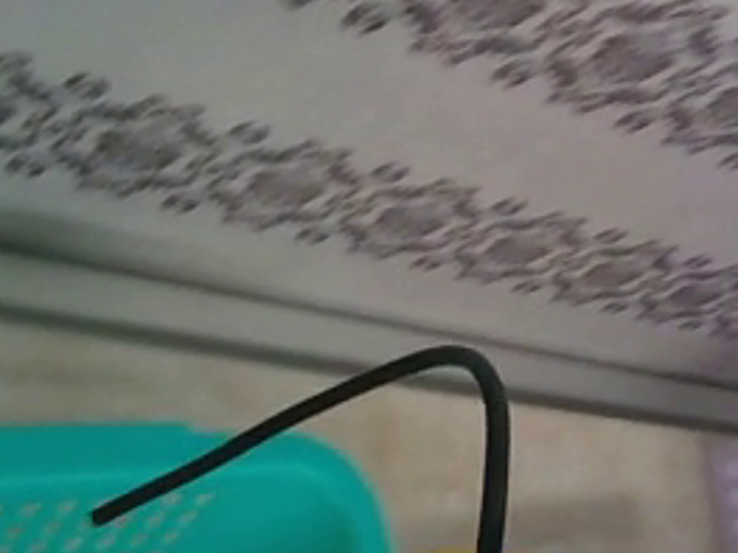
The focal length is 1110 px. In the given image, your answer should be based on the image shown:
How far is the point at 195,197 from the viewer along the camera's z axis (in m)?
0.436

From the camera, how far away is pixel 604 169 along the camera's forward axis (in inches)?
17.13

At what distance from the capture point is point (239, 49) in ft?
1.156

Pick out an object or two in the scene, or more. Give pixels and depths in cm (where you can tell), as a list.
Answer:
- black cable (444, 360)
- teal basket (23, 464): 30.6 cm

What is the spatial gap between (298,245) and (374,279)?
4.9cm

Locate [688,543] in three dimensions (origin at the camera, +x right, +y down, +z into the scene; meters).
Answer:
(0.172, 0.143, 0.587)

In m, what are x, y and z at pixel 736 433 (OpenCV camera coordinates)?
(0.219, 0.094, 0.645)

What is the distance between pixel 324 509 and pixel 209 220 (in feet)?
0.478

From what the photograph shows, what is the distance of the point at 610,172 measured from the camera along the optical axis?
0.438m

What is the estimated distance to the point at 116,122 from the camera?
38.6cm

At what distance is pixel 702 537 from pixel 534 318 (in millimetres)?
157

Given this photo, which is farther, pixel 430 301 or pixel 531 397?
pixel 531 397

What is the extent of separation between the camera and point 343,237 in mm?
473

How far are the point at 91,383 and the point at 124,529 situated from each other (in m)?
0.102

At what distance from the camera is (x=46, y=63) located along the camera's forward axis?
1.166ft

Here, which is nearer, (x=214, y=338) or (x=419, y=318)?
(x=214, y=338)

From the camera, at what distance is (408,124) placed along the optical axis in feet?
1.302
